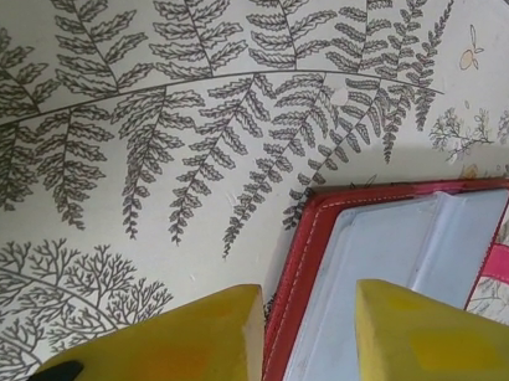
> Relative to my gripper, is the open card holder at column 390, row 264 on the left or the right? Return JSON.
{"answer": "right"}
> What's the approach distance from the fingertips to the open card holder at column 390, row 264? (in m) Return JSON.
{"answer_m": 0.071}
